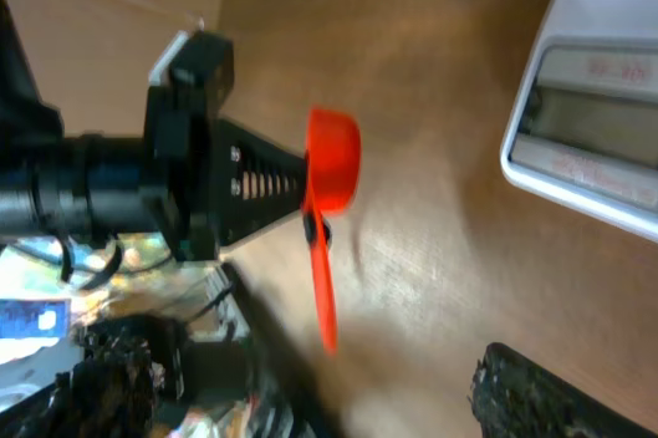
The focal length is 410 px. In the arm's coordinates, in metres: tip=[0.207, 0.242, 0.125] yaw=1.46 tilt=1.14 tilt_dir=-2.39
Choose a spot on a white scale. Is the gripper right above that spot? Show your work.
White scale: pixel (612, 143)
Where the gripper would land: (607, 335)
Error right in the image ≈ 0.019 m
Error up in the image ≈ 0.073 m
Image right, in the arm's axes = (cos(yaw), sin(yaw)) = (cos(1.46), sin(1.46)) = (0.111, 0.994)
Image up, in the arm's axes = (-sin(yaw), cos(yaw)) = (-0.994, 0.111)
Move = error right × image right + error up × image up = 0.019 × (0.111, 0.994) + 0.073 × (-0.994, 0.111) = (-0.070, 0.027) m
Target = tip + move = (0.207, 0.242) + (-0.070, 0.027) = (0.137, 0.269) m
Length of the move = √((-0.070)² + 0.027²) = 0.075 m
Lined up (within 0.02 m)? 0.075 ≥ 0.02, so no
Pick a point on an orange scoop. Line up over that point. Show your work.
Orange scoop: pixel (332, 131)
Where the gripper would land: (607, 335)
Error right in the image ≈ -0.081 m
Error up in the image ≈ 0.100 m
Image right, in the arm's axes = (cos(yaw), sin(yaw)) = (cos(1.46), sin(1.46)) = (0.111, 0.994)
Image up, in the arm's axes = (-sin(yaw), cos(yaw)) = (-0.994, 0.111)
Move = error right × image right + error up × image up = -0.081 × (0.111, 0.994) + 0.100 × (-0.994, 0.111) = (-0.108, -0.069) m
Target = tip + move = (0.207, 0.242) + (-0.108, -0.069) = (0.099, 0.173) m
Length of the move = √((-0.108)² + (-0.069)²) = 0.128 m
Lined up before the move (within 0.02 m)? 0.128 ≥ 0.02, so no
